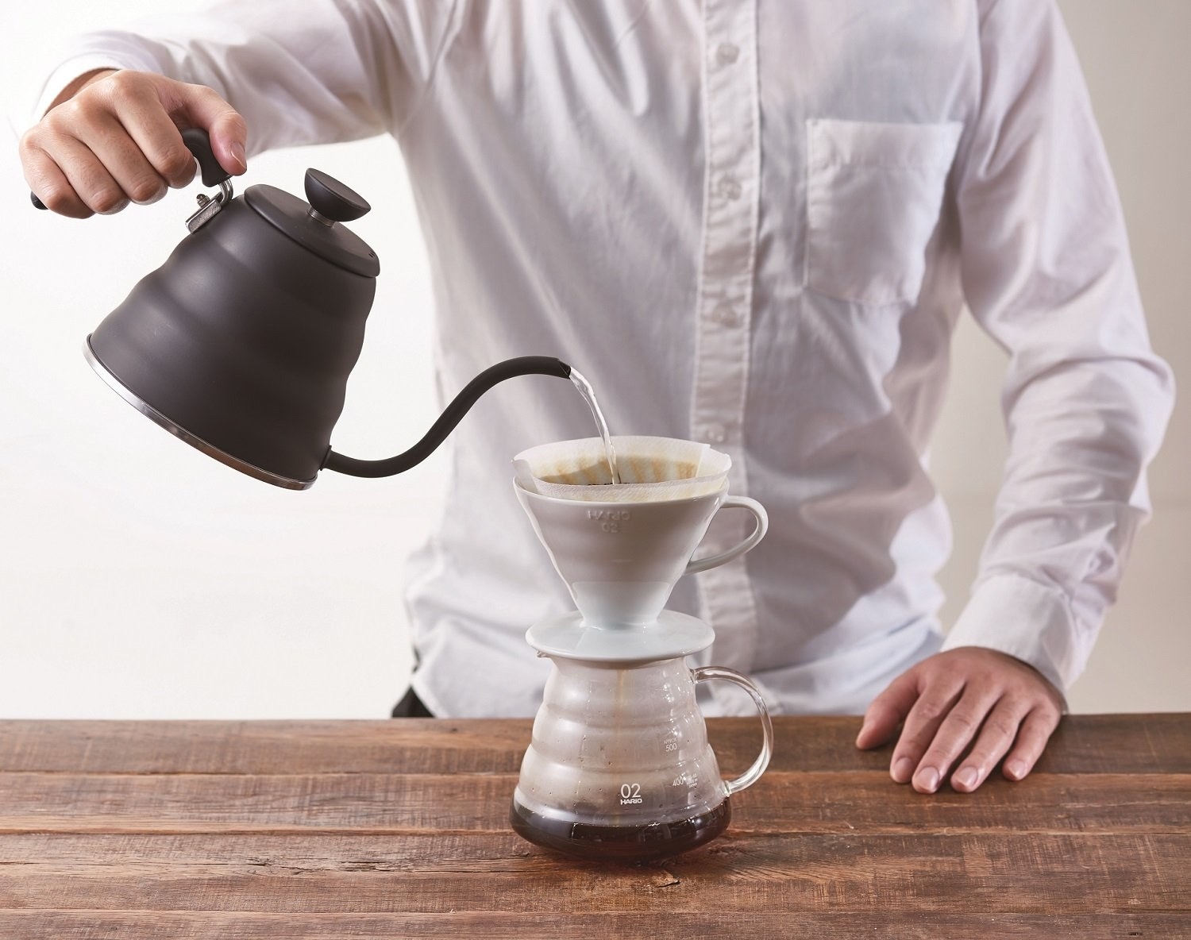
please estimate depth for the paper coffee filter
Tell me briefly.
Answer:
Maybe 1.01 m.
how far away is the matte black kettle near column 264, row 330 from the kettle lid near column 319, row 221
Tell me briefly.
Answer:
That's roughly 0.06 m.
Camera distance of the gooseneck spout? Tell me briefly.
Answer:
About 0.95 m from the camera.
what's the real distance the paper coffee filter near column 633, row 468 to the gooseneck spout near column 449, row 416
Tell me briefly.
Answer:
I'd say 0.11 m.
